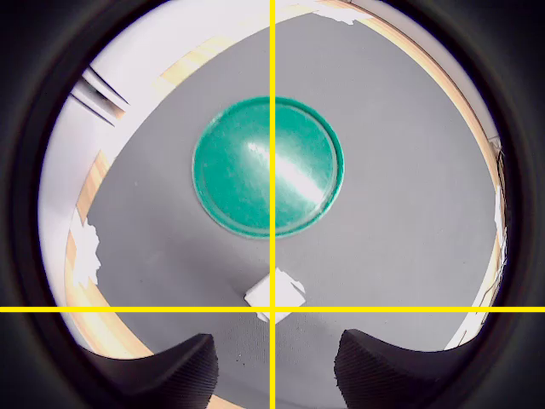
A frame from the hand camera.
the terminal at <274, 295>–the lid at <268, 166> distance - 2.9 in
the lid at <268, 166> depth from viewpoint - 5.3 in
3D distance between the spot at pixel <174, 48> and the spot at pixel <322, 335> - 9.5 in
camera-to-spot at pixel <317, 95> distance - 5.6 in
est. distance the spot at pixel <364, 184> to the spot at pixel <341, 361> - 4.2 in
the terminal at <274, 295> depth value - 5.1 in
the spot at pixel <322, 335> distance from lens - 5.2 in
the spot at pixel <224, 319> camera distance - 5.1 in
